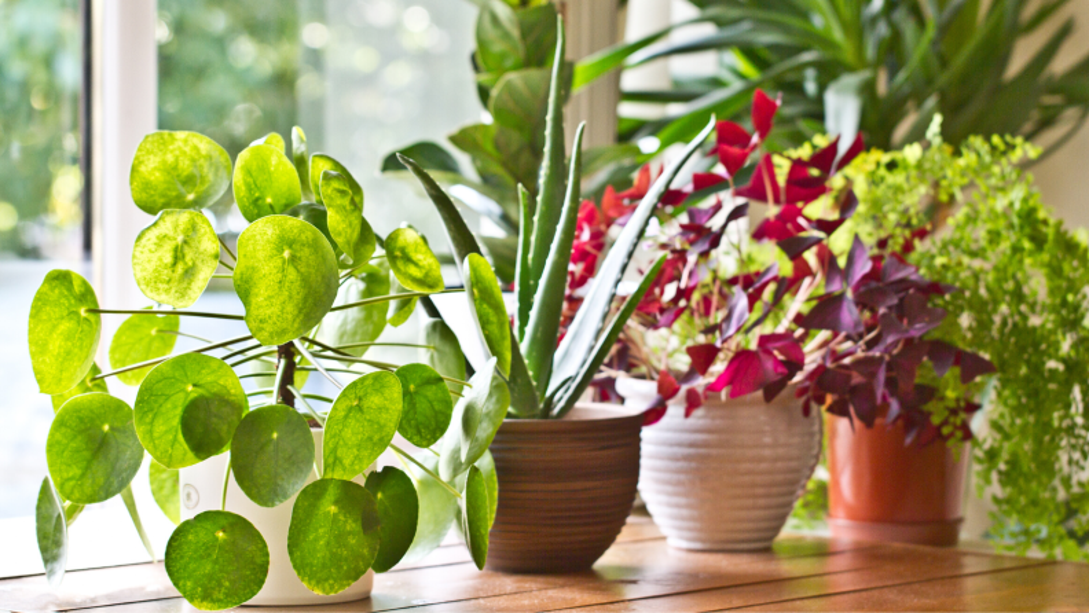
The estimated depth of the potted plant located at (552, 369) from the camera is 113.7 centimeters.
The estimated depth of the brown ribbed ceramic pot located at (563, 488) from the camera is 108.2 centimeters.
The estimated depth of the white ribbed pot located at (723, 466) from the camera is 121.1 centimeters.
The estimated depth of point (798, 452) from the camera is 122.6 centimeters.
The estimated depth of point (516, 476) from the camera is 108.0 centimeters.
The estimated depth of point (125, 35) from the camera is 150.3 centimeters.
